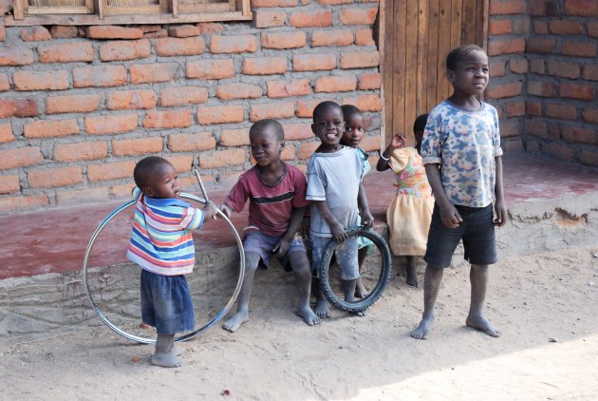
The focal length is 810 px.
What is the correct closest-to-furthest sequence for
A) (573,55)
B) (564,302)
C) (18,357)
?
1. (18,357)
2. (564,302)
3. (573,55)

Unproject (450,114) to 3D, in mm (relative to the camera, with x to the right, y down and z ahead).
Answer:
(763, -433, 4086)

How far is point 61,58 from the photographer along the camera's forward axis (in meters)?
5.11

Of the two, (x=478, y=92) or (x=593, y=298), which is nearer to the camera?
(x=478, y=92)

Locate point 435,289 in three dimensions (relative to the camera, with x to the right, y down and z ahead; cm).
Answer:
(73, 48, 437)

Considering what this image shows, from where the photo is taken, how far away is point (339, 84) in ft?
19.3

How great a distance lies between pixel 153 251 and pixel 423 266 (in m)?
2.03

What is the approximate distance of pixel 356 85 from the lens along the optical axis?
5953 mm

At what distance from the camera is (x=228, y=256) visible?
4.60 m

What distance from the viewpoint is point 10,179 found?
5129mm

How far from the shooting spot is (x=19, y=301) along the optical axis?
417cm

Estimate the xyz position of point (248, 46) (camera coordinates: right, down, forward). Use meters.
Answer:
(-0.35, -1.06, 5.56)

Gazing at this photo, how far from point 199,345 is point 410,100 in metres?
3.01

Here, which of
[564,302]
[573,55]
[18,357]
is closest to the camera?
[18,357]

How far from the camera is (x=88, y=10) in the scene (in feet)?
16.9

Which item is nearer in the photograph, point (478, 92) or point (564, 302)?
point (478, 92)

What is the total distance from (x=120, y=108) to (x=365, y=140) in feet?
6.09

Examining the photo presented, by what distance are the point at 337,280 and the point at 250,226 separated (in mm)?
733

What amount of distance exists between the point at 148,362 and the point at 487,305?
2.04 meters

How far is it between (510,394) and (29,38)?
138 inches

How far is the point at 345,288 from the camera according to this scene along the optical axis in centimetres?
474

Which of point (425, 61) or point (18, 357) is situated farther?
point (425, 61)

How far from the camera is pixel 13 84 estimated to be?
16.5 feet
